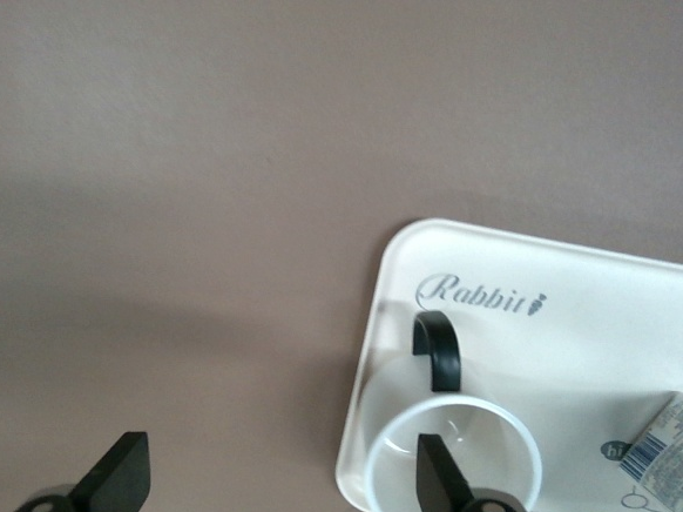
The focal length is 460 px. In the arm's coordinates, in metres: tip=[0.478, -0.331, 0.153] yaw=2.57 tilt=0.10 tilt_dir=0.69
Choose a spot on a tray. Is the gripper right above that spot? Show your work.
Tray: pixel (569, 329)
Going straight down, the gripper lands at: (303, 334)
Error right in the picture ~ 0.183 m
Error up in the picture ~ 0.001 m
Picture right, in the arm's axes = (cos(yaw), sin(yaw)) = (cos(2.57), sin(2.57)) = (-0.841, 0.541)
Picture up, in the arm's axes = (-sin(yaw), cos(yaw)) = (-0.541, -0.841)
Move = error right * picture right + error up * picture up = 0.183 * (-0.841, 0.541) + 0.001 * (-0.541, -0.841) = (-0.154, 0.098) m
New position = tip + move = (0.478, -0.331) + (-0.154, 0.098) = (0.324, -0.233) m
Distance to move = sqrt((-0.154)**2 + 0.098**2) = 0.183 m
Lined up (within 0.02 m)? 0.183 >= 0.02, so no
